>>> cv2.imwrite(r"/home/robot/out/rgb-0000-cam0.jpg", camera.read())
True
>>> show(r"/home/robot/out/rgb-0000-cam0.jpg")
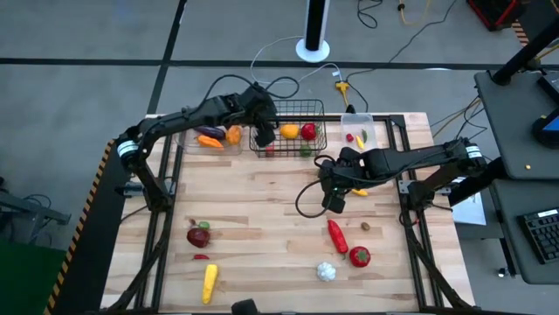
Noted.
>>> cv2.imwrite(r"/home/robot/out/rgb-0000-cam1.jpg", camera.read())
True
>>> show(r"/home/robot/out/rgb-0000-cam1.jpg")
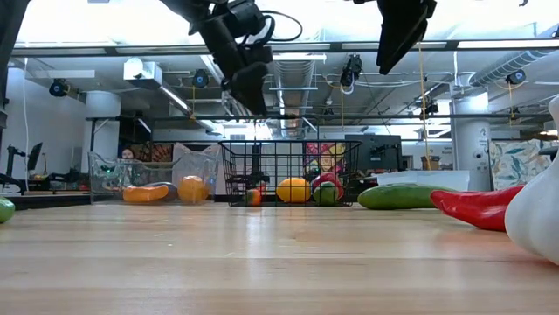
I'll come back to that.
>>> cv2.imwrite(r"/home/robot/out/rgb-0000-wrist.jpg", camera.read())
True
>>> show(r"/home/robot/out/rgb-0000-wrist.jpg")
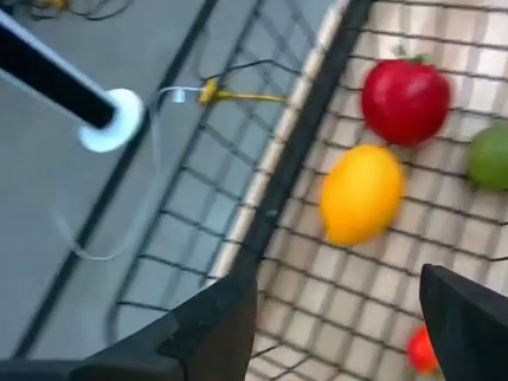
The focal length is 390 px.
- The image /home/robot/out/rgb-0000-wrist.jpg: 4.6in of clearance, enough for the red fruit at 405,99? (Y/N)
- Y
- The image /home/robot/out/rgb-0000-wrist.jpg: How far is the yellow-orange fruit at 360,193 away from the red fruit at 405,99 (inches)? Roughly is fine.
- approximately 3in
